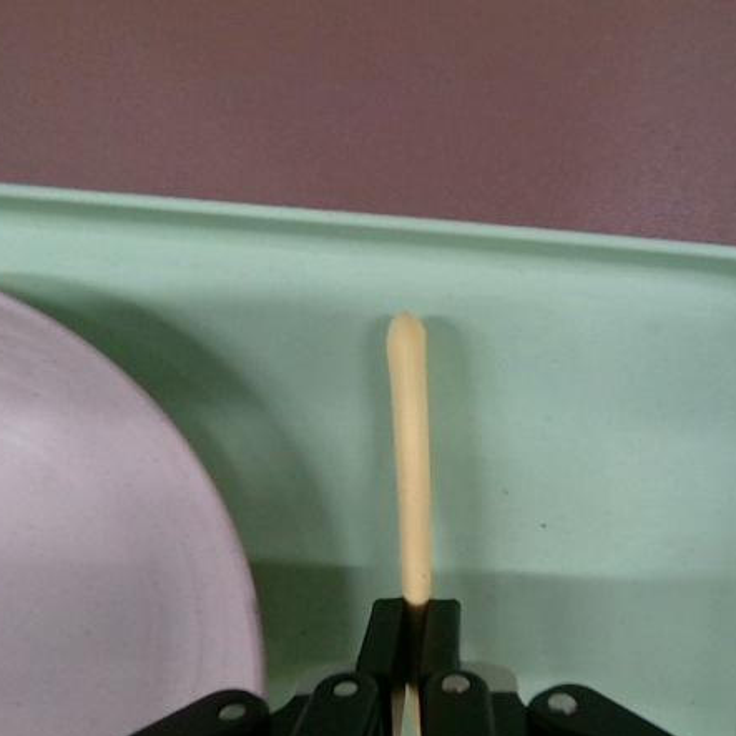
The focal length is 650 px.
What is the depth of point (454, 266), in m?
0.170
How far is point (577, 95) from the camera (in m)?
0.167
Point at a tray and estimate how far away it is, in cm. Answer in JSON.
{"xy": [638, 397], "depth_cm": 17.2}
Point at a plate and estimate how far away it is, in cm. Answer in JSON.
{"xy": [92, 602], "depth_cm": 18.0}
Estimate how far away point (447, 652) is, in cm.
13.3
